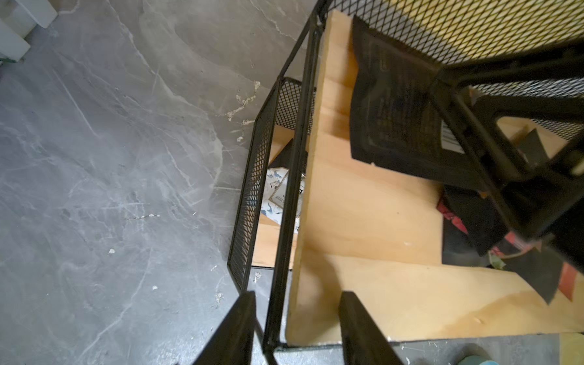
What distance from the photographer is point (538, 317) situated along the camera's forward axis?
0.149 meters

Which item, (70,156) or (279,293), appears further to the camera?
(70,156)

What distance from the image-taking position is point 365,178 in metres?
0.110

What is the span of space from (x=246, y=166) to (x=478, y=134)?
210 mm

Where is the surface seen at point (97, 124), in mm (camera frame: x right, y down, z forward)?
(-184, -51, 207)

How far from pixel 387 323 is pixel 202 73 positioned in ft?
0.893

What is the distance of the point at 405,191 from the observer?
0.391 ft

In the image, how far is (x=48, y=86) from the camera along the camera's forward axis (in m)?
0.197

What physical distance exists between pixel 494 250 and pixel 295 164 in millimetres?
124

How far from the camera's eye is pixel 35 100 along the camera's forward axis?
0.631 feet

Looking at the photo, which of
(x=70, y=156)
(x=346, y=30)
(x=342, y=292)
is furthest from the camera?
(x=70, y=156)

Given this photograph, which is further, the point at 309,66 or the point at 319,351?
the point at 319,351

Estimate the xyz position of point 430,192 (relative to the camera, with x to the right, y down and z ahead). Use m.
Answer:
(0.080, 0.006, 0.126)

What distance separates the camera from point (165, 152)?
227mm

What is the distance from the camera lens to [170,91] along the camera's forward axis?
23.3 cm

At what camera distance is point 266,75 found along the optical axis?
276 mm

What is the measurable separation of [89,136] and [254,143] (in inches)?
6.04

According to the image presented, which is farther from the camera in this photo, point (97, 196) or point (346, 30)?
point (97, 196)

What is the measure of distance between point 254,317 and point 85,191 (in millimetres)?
210

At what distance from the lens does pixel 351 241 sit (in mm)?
104

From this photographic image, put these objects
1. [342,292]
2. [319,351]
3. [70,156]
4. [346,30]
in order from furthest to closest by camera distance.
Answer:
[319,351] > [70,156] > [346,30] > [342,292]

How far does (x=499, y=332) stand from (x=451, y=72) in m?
0.150

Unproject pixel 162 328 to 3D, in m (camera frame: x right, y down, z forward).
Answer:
(-0.126, 0.132, 0.213)
